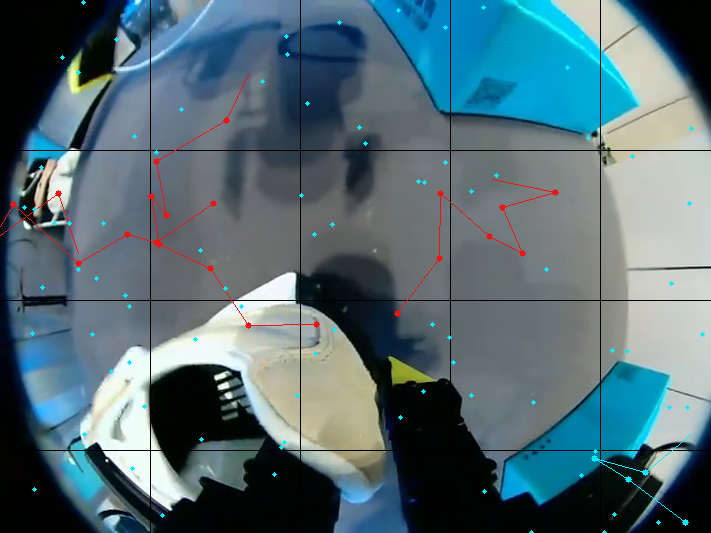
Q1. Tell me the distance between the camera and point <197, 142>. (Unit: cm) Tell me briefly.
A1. 15.6 centimeters or so.

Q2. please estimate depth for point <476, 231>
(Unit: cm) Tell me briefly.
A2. Estimated at 18.3 centimeters.

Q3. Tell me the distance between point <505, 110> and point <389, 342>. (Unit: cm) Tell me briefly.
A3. About 25.9 centimeters apart.

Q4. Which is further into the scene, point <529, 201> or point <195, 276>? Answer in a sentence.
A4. The more distant is point <529, 201>.

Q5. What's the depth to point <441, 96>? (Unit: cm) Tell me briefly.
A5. Looks like 16.6 centimeters.

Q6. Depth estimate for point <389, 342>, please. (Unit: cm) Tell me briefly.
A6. Estimated at 17.5 centimeters.

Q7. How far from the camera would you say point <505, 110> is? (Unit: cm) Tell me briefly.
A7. Maybe 17.2 centimeters.

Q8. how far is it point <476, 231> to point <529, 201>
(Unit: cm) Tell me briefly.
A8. roughly 8.0 centimeters

